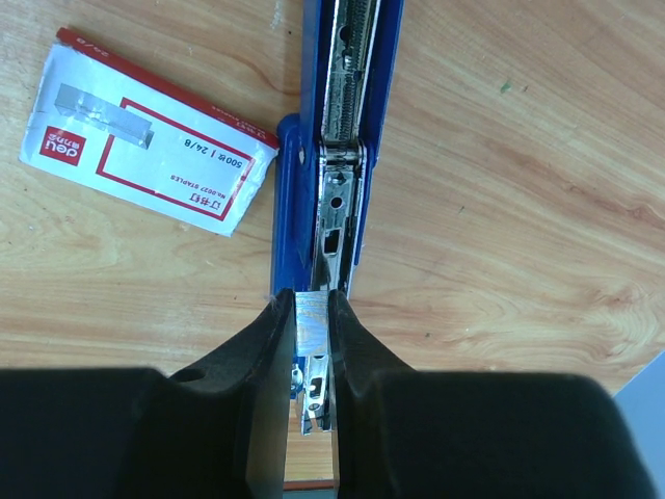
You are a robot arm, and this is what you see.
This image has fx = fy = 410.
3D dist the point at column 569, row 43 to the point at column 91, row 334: 0.23 m
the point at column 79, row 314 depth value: 0.17 m
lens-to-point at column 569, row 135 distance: 0.18 m
